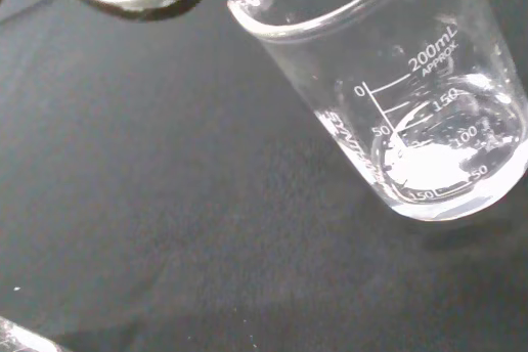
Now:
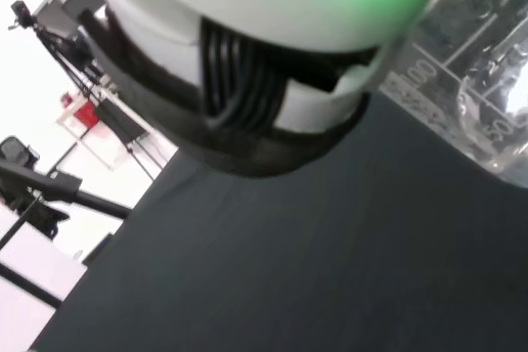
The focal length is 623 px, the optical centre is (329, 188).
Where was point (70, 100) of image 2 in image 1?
out of view
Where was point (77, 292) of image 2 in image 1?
out of view
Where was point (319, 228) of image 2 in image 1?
[148, 103]
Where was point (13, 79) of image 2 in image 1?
out of view
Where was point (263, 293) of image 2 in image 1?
[92, 166]
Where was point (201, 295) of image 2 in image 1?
[19, 165]
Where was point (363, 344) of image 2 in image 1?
[199, 218]
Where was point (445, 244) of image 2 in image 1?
[274, 128]
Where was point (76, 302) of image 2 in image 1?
out of view
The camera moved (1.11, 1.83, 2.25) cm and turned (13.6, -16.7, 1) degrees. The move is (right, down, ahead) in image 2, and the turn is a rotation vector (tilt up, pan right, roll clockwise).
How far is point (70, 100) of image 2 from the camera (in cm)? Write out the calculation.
In image 1: out of view, so can't triangulate
Estimated depth ≈ 544.4 cm
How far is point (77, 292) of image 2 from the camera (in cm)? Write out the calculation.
In image 1: out of view, so can't triangulate
Estimated depth ≈ 65.4 cm
